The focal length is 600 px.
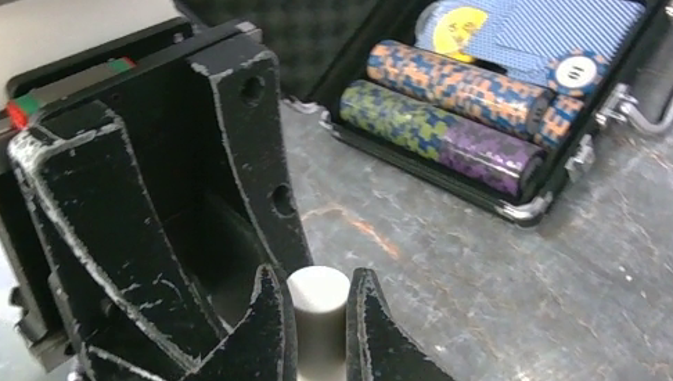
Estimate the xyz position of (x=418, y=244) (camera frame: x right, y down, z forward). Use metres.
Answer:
(0.063, 0.042, 0.460)

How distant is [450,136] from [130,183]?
333 mm

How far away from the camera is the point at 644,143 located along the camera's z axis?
1.377 feet

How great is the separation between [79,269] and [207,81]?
0.056m

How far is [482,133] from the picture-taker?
0.428 meters

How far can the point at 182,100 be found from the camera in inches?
5.94

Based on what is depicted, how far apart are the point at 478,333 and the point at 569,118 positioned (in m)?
0.158

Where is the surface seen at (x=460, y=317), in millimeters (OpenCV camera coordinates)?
(87, 90, 419)

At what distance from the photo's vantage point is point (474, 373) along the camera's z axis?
39.7 centimetres

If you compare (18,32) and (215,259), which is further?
(215,259)

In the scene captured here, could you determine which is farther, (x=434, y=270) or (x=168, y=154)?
(x=434, y=270)

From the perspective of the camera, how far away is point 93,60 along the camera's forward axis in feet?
0.464

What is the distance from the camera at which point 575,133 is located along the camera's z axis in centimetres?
40.4

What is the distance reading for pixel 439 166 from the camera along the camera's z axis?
0.451 metres

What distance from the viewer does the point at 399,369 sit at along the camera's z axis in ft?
0.275

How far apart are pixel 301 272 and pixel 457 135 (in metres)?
0.320

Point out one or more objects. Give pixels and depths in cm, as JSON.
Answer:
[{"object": "open black case", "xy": [526, 58], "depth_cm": 46.3}]

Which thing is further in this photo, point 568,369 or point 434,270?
point 434,270
